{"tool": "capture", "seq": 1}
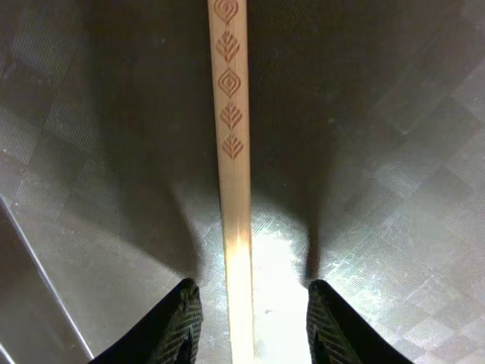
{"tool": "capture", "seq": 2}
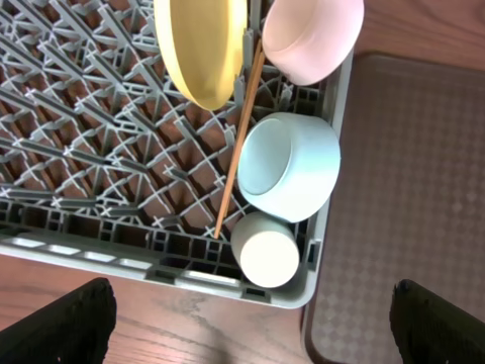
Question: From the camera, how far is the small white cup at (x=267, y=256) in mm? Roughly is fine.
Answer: Around 316 mm.

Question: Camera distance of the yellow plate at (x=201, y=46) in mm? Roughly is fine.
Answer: Around 355 mm.

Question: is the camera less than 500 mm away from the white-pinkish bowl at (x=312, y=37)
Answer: Yep.

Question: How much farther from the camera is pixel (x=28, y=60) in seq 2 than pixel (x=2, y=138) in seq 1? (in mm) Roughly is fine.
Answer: 341 mm.

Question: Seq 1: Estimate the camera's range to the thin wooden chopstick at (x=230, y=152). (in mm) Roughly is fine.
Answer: Around 79 mm.

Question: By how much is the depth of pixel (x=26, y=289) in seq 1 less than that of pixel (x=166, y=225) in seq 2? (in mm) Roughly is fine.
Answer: 299 mm.

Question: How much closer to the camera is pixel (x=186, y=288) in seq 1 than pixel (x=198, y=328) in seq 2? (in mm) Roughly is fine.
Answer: 332 mm.

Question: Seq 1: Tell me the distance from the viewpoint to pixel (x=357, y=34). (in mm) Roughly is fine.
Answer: Around 70 mm.

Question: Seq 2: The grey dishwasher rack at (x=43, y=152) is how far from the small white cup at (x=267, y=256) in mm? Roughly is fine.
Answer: Around 309 mm.

